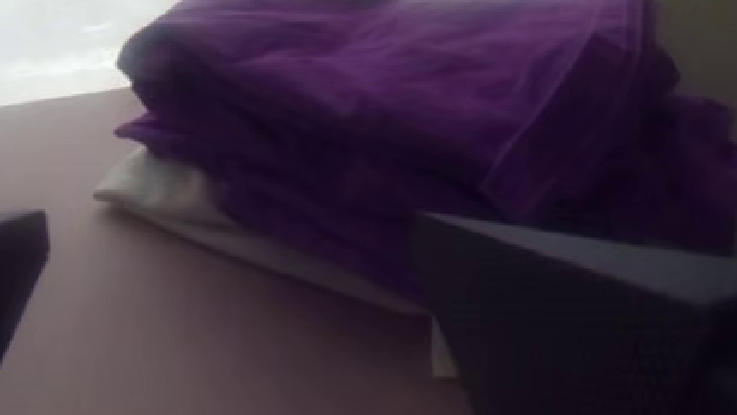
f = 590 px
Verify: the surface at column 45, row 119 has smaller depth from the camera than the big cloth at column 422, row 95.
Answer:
no
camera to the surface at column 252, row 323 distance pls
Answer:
Its depth is about 27 centimeters.
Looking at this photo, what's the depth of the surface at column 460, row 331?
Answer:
Its depth is about 10 centimeters.
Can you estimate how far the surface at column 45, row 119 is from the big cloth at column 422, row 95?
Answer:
Best guess: 39 centimeters.
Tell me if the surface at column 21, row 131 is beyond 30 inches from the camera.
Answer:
no
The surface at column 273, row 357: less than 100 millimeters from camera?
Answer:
no
